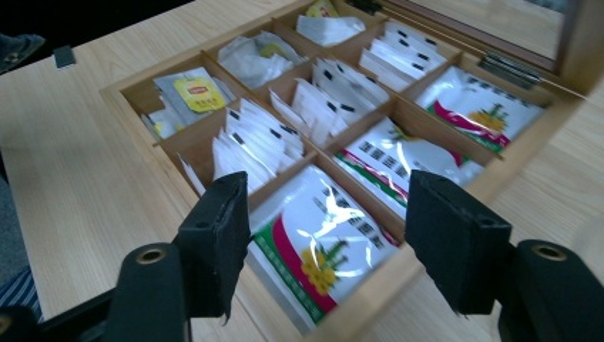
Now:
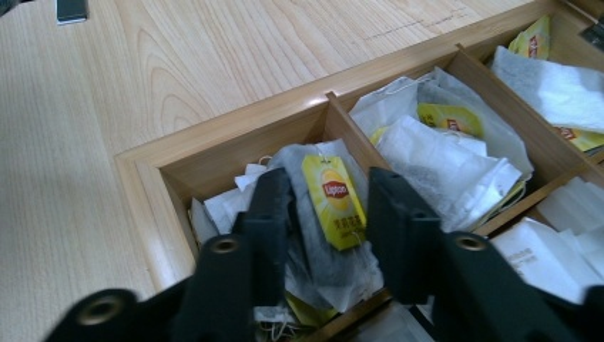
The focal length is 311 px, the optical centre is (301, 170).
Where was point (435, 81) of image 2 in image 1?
[261, 37]
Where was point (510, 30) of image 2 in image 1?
[303, 6]
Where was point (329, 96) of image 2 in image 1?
[201, 51]
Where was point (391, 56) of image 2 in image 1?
[234, 29]
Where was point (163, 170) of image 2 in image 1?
[123, 93]
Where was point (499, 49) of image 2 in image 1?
[299, 16]
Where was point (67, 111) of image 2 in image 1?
[71, 114]
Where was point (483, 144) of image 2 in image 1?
[281, 57]
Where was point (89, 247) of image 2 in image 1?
[95, 174]
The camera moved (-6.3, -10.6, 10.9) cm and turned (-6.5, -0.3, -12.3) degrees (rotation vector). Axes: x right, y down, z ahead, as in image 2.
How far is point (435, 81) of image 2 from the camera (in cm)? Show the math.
In image 1: (261, 37)
Lens distortion: small
Corrected for the turn = (261, 37) rotated by (6.5, 0.3, 12.3) degrees = (295, -13)
Parallax in x = 295 − 435 = -140 px
Pixels from centre = 295 − 301 = -6 px
Depth = (focal length × move right − pixels from centre × move ahead) ÷ parallax = (311 × (-6.3) − (-6) × 10.9) ÷ (-140) = (-1959.3 − (-65.4)) ÷ (-140) = -1893.9 ÷ (-140) = 13.5 cm
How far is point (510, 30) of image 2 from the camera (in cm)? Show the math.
In image 1: (303, 6)
Lens distortion: small
Corrected for the turn = (303, 6) rotated by (6.5, 0.3, 12.3) degrees = (346, -37)
Parallax in x = 346 − 510 = -164 px
Pixels from centre = 346 − 301 = 45 px
Depth = (focal length × move right − pixels from centre × move ahead) ÷ parallax = (311 × (-6.3) − 45 × 10.9) ÷ (-164) = (-1959.3 − 490.5) ÷ (-164) = -2449.8 ÷ (-164) = 14.9 cm
